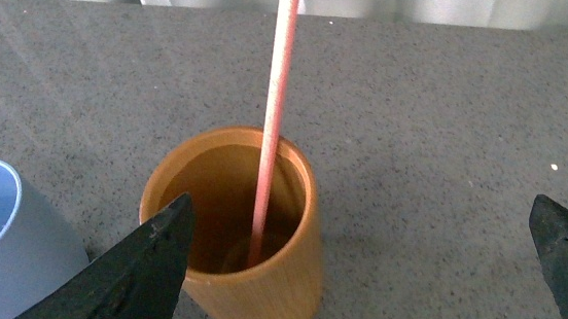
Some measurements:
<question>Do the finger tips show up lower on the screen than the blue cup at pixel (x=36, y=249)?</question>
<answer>No.</answer>
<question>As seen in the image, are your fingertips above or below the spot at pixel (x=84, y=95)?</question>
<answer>In the image, the fingertips are below the spot at pixel (x=84, y=95).</answer>
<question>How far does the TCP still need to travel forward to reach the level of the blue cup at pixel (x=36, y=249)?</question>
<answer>Around 86 millimeters forward.</answer>
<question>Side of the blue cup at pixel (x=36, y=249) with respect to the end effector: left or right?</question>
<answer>I'd say left.</answer>
